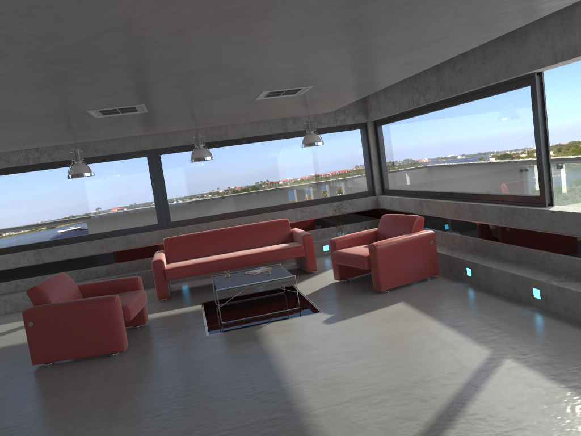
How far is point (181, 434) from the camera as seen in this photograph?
12.1 ft

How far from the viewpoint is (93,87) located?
12.8 ft

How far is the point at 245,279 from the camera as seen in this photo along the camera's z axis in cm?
664

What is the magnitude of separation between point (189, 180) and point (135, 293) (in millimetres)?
3629

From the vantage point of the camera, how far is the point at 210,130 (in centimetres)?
939

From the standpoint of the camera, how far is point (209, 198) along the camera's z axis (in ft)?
31.6

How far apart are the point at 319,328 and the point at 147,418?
2.18 meters

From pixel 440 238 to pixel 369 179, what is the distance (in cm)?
269

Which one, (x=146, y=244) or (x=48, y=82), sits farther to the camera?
(x=146, y=244)

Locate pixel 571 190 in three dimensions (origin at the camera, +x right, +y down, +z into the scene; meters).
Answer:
(4.67, -0.46, 8.37)

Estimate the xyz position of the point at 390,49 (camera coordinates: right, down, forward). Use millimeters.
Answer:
(811, -1363, 4077)

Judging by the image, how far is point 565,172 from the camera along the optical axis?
332 inches

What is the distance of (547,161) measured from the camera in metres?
5.63

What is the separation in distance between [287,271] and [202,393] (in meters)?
2.66

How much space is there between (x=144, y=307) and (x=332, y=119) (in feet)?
17.4

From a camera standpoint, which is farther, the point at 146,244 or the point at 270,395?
the point at 146,244

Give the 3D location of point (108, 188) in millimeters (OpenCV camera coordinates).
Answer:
(-3344, -546, 9225)

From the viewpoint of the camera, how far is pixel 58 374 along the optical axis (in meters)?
5.29

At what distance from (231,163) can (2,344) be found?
15.9ft

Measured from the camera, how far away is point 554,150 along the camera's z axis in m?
19.4

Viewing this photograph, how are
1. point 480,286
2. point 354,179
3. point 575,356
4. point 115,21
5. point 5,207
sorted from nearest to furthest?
point 115,21 → point 575,356 → point 480,286 → point 5,207 → point 354,179

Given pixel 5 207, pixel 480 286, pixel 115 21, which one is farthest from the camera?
pixel 5 207
